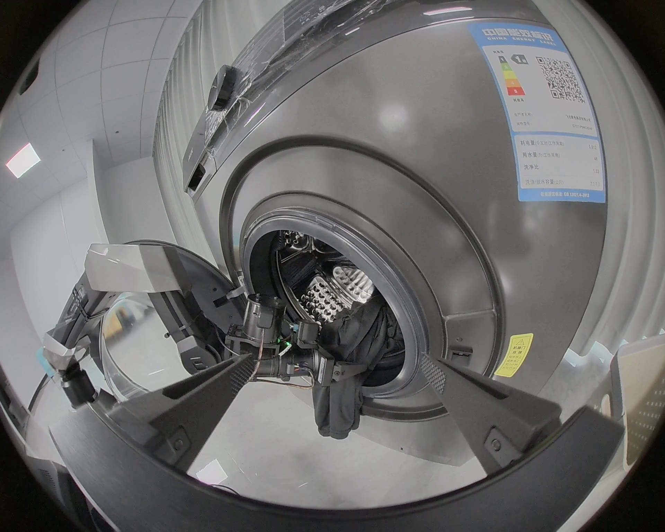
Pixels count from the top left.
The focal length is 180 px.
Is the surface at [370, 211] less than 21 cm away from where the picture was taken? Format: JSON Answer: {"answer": true}
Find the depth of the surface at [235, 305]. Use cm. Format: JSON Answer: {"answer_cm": 34.6}
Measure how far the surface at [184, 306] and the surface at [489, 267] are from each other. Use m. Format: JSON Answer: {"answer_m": 0.315}
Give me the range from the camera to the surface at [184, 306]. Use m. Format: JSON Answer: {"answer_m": 0.191}
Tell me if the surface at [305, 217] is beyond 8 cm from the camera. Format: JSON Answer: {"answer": true}
